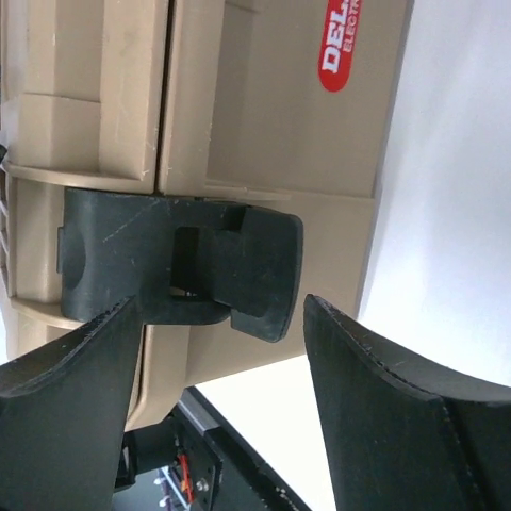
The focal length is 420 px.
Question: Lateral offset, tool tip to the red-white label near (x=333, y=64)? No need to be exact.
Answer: right by 0.06 m

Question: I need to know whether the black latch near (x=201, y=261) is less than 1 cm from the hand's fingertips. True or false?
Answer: false

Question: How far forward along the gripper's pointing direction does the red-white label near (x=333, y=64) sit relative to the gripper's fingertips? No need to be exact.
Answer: approx. 0.15 m

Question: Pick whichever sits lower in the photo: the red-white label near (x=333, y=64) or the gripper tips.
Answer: the gripper tips

